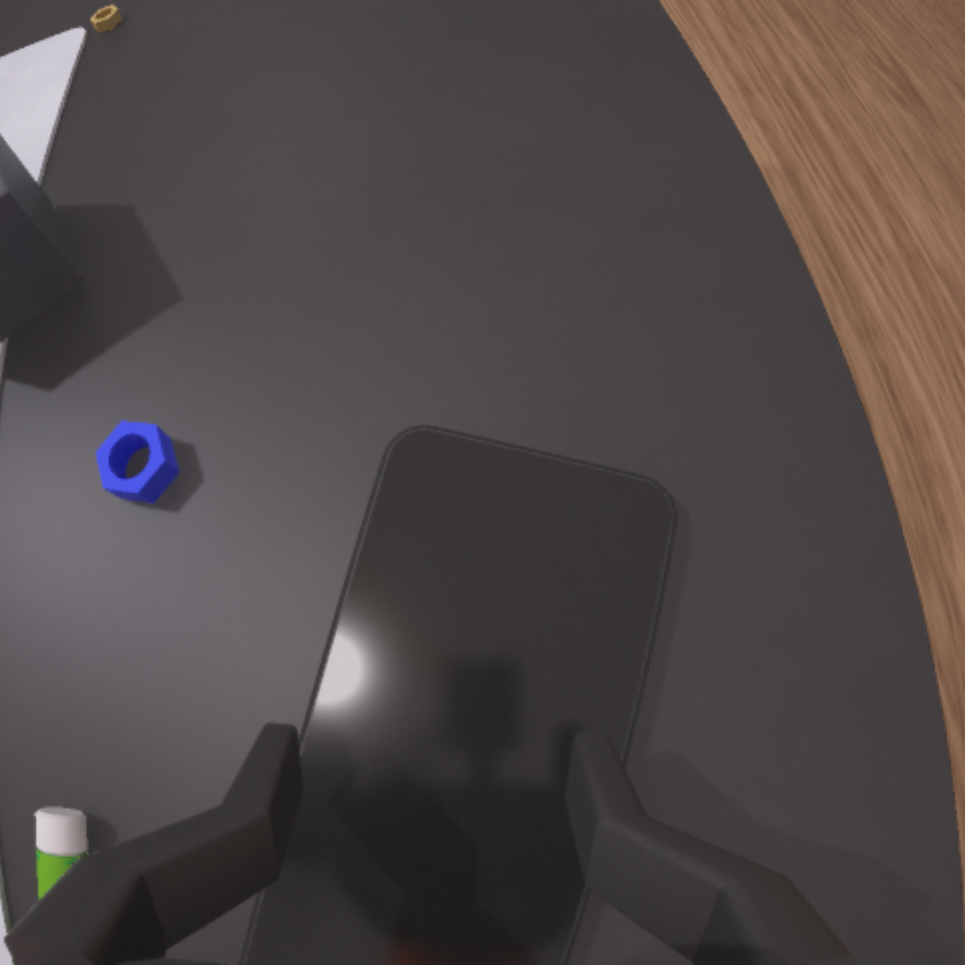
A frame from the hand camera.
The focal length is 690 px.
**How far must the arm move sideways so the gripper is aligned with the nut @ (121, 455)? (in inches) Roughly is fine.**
left: 3 in

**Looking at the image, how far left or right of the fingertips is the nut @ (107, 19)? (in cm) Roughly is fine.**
left: 15 cm

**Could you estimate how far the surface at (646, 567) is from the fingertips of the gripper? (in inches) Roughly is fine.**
around 3 in

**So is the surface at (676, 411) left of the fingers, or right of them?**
right

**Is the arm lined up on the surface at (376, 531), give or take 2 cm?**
nope

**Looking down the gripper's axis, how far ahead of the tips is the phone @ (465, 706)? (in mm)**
around 19 mm

